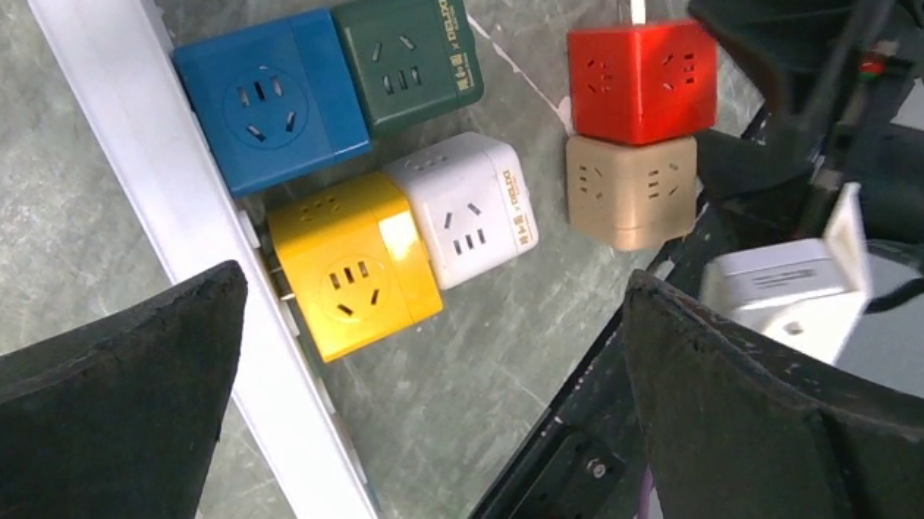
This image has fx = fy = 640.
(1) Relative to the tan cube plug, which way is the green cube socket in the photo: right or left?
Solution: left
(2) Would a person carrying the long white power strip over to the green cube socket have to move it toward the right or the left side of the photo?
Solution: right
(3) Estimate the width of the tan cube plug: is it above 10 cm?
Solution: No
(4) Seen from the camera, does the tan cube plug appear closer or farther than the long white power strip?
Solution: farther
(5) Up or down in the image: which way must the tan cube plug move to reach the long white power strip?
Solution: up
